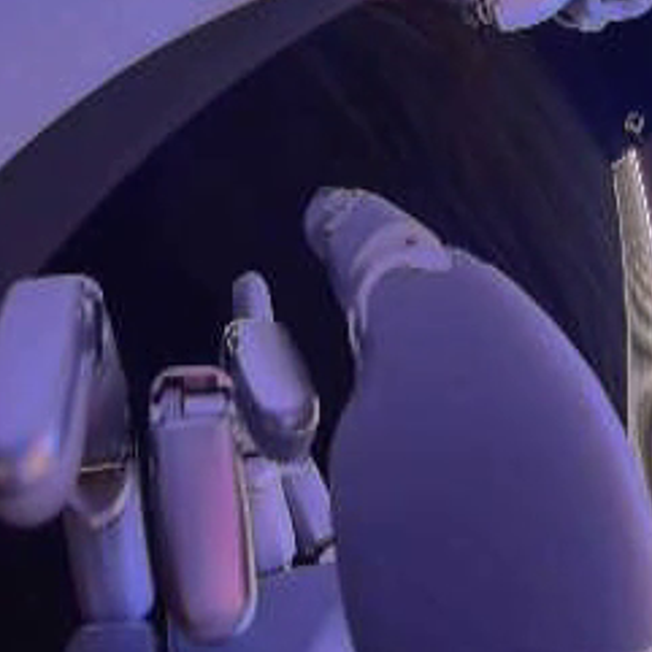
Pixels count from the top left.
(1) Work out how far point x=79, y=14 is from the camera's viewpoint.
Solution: 0.129 m.
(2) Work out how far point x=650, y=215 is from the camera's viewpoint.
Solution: 1.772 m.
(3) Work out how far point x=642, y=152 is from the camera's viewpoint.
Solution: 1.979 m.
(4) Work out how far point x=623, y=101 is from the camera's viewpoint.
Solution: 1.918 m.
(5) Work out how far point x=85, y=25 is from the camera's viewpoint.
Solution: 0.138 m.
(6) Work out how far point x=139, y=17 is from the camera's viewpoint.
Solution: 0.171 m.
